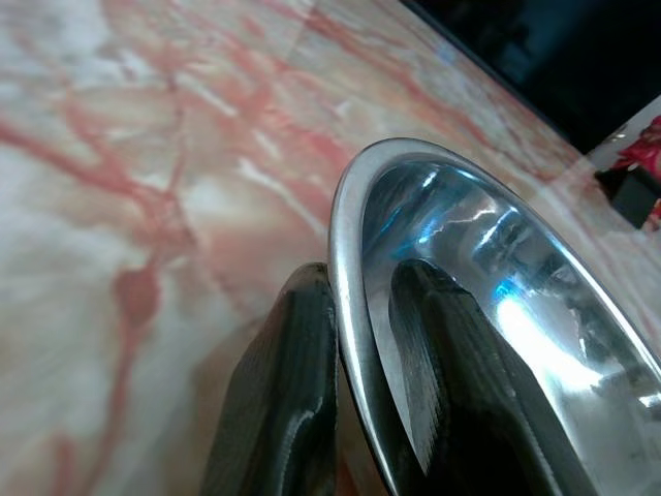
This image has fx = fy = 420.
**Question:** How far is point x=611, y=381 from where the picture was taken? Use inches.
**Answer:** Maybe 7.1 inches.

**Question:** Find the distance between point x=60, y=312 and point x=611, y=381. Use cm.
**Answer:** ~21.2 centimeters

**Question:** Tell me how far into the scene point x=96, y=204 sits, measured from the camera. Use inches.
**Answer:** Estimated at 5.8 inches.

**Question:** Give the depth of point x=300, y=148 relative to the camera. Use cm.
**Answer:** Point x=300, y=148 sits about 24.2 centimeters away.

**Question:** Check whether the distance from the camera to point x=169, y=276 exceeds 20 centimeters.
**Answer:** no

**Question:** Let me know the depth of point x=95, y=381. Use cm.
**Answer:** The depth is 11.2 centimeters.

